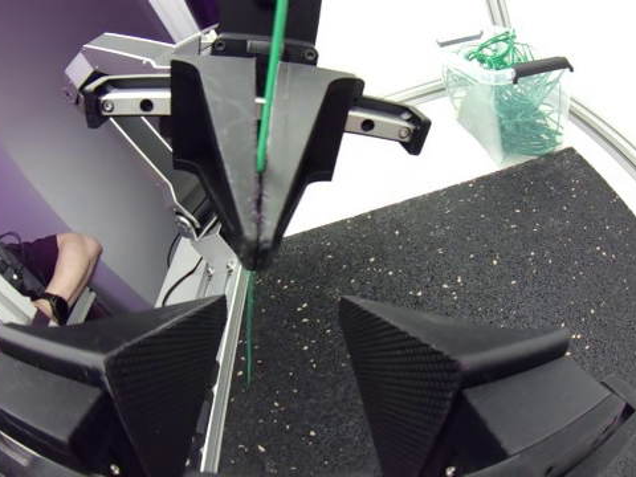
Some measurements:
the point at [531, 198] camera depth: 13.5in
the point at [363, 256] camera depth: 15.9in
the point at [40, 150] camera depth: 36.0in
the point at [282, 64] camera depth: 3.7in
